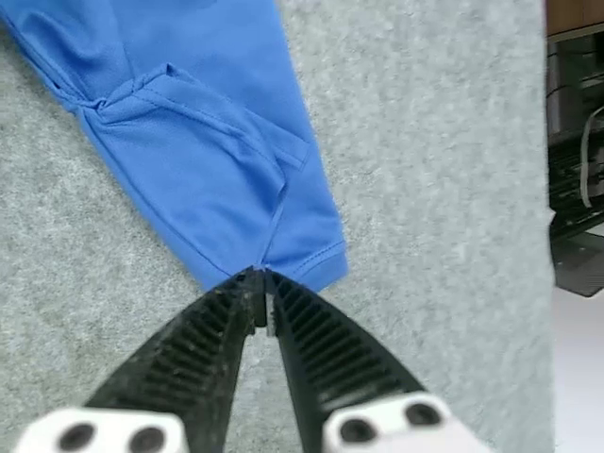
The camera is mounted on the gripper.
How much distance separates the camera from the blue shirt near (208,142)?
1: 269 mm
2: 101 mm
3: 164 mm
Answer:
1
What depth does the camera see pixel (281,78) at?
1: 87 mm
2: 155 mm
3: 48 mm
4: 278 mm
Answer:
4
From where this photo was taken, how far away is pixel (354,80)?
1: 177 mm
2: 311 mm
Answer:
2
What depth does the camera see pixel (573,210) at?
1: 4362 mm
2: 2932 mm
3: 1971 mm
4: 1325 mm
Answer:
4
